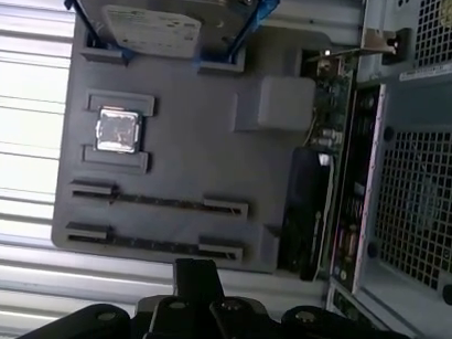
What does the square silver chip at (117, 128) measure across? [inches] 1.4 inches
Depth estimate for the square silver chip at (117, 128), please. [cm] 35.6 centimeters
